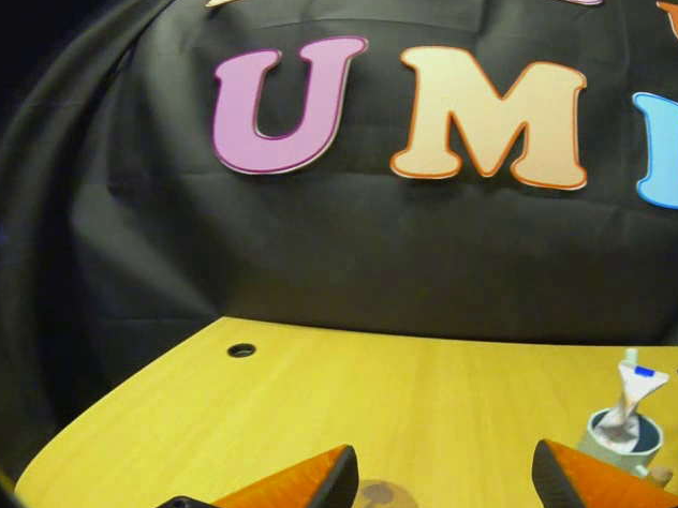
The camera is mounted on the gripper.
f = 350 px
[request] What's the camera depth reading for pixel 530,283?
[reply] 54.3 centimetres
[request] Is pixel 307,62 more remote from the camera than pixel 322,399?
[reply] yes
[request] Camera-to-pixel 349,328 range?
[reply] 66.4 centimetres
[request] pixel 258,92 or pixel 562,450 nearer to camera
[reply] pixel 562,450
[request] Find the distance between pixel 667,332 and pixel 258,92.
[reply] 102.8 centimetres
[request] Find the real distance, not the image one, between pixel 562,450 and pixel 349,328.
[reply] 58.0 centimetres
